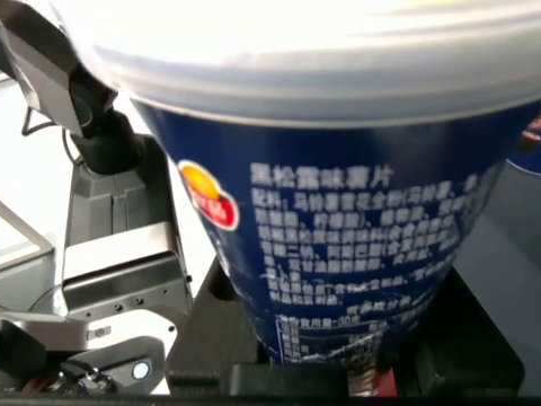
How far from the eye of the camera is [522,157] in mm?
293

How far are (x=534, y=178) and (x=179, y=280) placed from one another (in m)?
0.394

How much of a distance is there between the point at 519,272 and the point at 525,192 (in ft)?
0.260

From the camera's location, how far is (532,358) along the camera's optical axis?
0.214 m

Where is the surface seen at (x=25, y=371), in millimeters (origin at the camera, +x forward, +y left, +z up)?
(327, 210, -145)

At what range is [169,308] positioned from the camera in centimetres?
43.7

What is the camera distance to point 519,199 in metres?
0.289

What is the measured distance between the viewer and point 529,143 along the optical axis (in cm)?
28.0

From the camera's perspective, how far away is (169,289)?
17.98 inches

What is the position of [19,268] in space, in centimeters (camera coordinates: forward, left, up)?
(151.6, 99.6, -26.3)

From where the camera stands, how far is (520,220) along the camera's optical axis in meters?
0.276

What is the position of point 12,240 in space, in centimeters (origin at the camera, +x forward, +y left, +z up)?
(155.8, 105.0, -15.4)

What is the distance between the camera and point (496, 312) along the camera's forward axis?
23.4cm

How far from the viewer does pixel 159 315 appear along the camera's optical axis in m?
0.430
